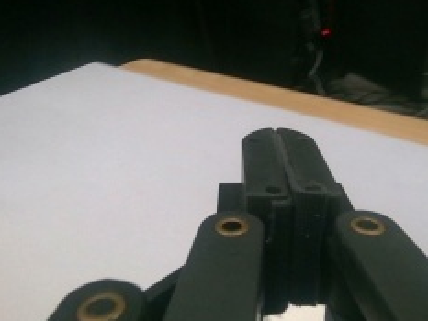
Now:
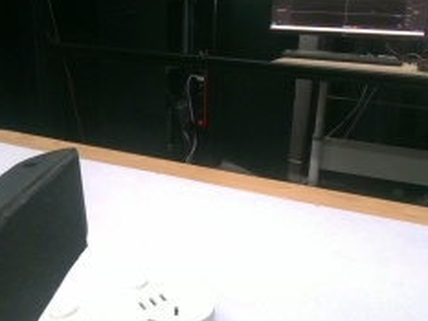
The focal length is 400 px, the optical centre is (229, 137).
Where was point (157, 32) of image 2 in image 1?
out of view
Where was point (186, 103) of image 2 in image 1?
[311, 12]
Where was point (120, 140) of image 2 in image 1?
[244, 55]
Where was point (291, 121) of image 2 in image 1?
out of view
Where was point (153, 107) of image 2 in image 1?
[277, 20]
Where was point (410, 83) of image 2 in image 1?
out of view
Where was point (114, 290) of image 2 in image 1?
hidden
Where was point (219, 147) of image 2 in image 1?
[344, 59]
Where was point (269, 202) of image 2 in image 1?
out of view
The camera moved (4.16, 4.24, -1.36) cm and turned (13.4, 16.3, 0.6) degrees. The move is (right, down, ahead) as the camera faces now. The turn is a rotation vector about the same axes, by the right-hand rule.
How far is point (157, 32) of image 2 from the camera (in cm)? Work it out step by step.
In image 1: out of view, so can't triangulate
Estimated depth ≈ 171.8 cm
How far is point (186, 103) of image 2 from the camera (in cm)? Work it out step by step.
In image 1: (311, 12)
Lens distortion: small
With the camera's turn undone = (311, 12) rotated by (-13.4, -16.3, -0.6) degrees = (194, 111)
Shift in x = 194 - 186 = 8 px, too small to triangulate
Estimated depth ≈ 218.8 cm
